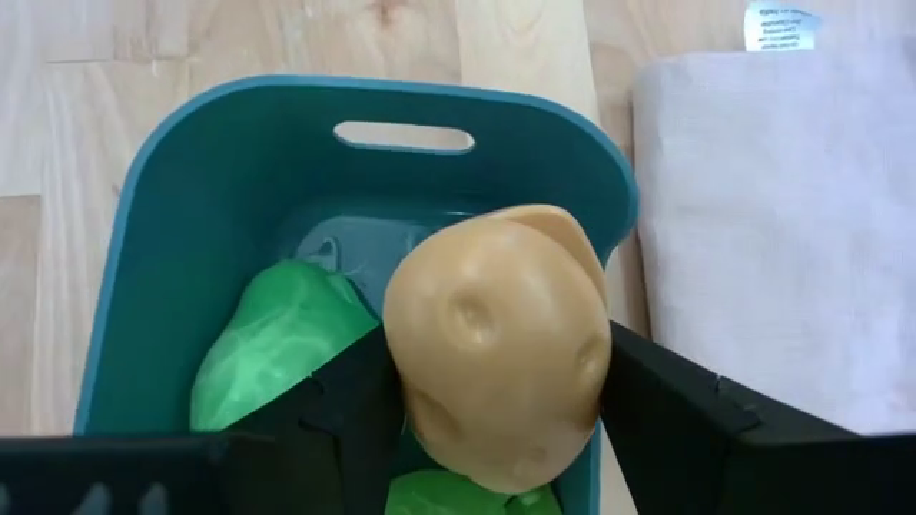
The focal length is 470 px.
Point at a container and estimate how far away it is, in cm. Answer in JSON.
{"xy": [252, 190], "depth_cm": 12.1}
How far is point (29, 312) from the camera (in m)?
0.14
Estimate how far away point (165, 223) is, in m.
0.10
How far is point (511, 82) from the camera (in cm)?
15.2
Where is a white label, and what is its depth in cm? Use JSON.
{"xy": [780, 27], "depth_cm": 14.5}
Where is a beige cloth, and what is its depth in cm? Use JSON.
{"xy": [777, 130], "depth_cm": 13.8}
